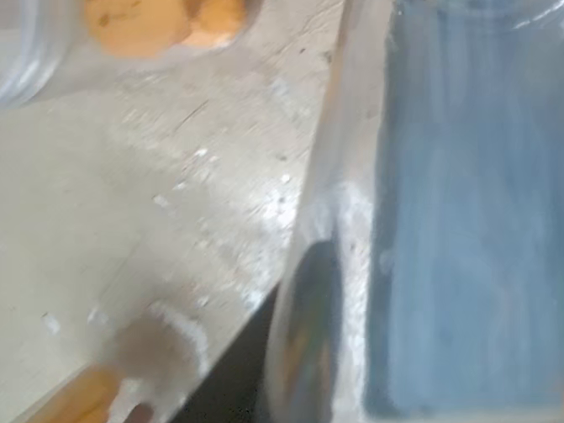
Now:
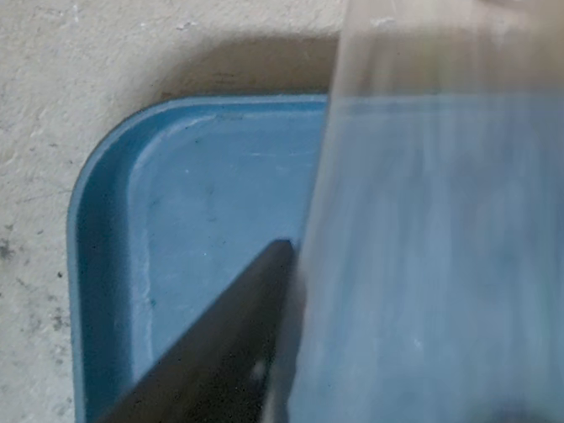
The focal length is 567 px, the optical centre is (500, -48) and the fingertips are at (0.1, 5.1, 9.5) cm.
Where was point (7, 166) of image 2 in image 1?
[337, 7]
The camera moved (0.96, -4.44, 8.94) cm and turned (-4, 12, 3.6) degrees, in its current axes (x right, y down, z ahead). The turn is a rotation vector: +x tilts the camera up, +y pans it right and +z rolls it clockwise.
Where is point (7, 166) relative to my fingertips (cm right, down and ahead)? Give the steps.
In image 1: (337, 7)
Lens distortion: small
Corrected for the turn = (337, 7) rotated by (4, -12, -3.6) degrees = (202, -15)
Disparity in x = 202 - 7 = 195 px
Pixels from centre = 202 - 500 = -298 px
Depth = (focal length * move right - pixels from centre * move ahead) / disparity = (567 * 0.96 - (-298) * 8.94) / 195 = (544.32 - (-2664.12)) / 195 = 3208.44 / 195 = 16.5 cm
Right of the camera ~ -14.4 cm
Down from the camera ~ 5.8 cm
Offset = (right, down, depth) - fingertips = (-14.4, 5.8, 16.5) - (0.1, 5.1, 9.5) = (-14.5, 0.7, 7.0) cm
Is that point where the fingertips would close? no
